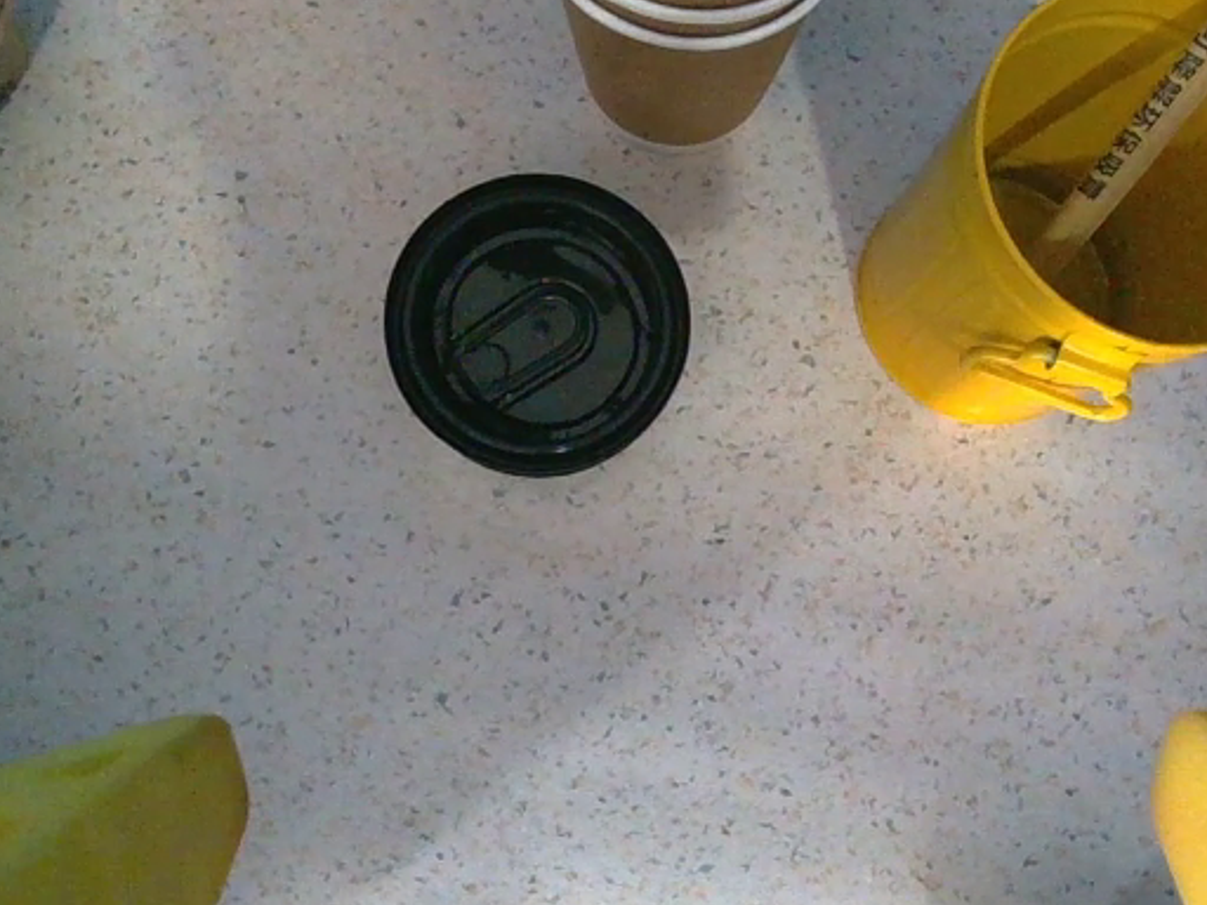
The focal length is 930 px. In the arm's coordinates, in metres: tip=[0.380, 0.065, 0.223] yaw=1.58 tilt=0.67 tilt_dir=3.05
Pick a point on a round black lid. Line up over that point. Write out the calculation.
Round black lid: pixel (541, 321)
Going straight down, the gripper lands at: (643, 663)
Gap right in the image: about -0.033 m
Gap up in the image: about 0.105 m
Image right, in the arm's axes = (cos(yaw), sin(yaw)) = (cos(1.58), sin(1.58)) = (-0.009, 1.000)
Image up, in the arm's axes = (-sin(yaw), cos(yaw)) = (-1.000, -0.009)
Move = gap right * image right + gap up * image up = -0.033 * (-0.009, 1.000) + 0.105 * (-1.000, -0.009) = (-0.105, -0.034) m
Goal = tip + move = (0.380, 0.065) + (-0.105, -0.034) = (0.275, 0.031) m
Length of the move = sqrt((-0.105)^2 + (-0.034)^2) = 0.110 m
Lined up before the move (within 0.02 m)? 0.110 >= 0.02, so no
